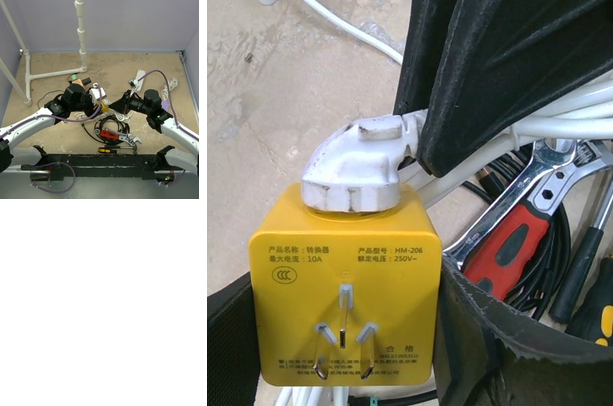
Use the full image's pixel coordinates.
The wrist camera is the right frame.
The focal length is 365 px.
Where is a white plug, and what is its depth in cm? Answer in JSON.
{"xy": [353, 169], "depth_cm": 11.4}
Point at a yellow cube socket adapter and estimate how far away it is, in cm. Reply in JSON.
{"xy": [345, 283], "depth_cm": 11.2}
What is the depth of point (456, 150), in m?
0.117
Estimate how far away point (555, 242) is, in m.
0.297
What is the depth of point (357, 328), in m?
0.117
